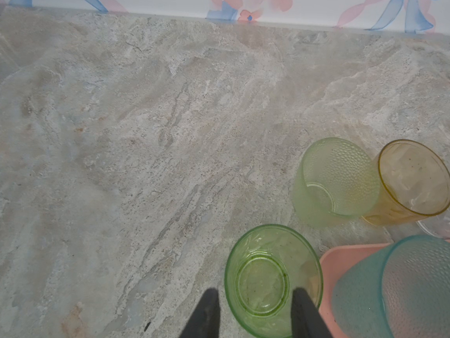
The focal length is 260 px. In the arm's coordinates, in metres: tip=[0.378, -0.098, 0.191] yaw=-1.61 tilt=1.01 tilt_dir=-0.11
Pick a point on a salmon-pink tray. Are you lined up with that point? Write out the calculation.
Salmon-pink tray: at (340, 257)
Where the gripper would land if lowered vertically: (240, 310)
Error right in the image ≈ 0.107 m
Error up in the image ≈ 0.045 m
Image right, in the arm's axes = (cos(yaw), sin(yaw)) = (cos(-1.61), sin(-1.61)) = (-0.039, -0.999)
Image up, in the arm's axes = (-sin(yaw), cos(yaw)) = (0.999, -0.039)
Move = error right × image right + error up × image up = 0.107 × (-0.039, -0.999) + 0.045 × (0.999, -0.039) = (0.041, -0.109) m
New position = tip + move = (0.378, -0.098) + (0.041, -0.109) = (0.419, -0.207) m
Length of the move = √(0.041² + (-0.109)²) = 0.116 m
Lined up (within 0.02 m)? 0.116 ≥ 0.02, so no
